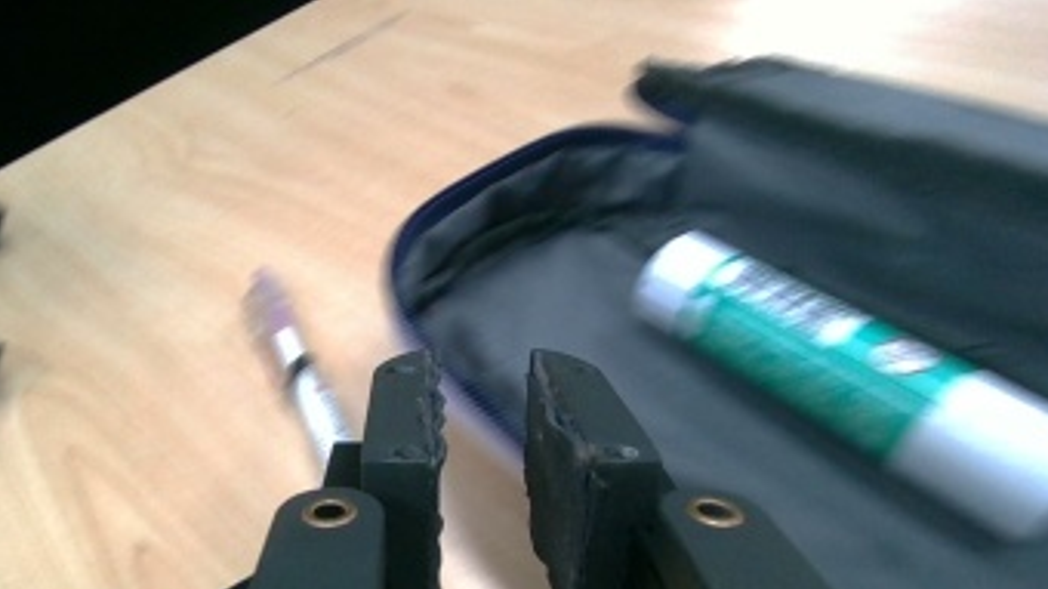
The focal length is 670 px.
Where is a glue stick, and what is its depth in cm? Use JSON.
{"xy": [957, 430], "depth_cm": 13.2}
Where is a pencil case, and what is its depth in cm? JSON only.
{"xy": [898, 189], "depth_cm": 16.5}
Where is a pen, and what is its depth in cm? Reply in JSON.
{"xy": [272, 319], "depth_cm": 22.6}
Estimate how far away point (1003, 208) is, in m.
0.150
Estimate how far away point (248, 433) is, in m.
0.202
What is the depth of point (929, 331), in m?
0.167
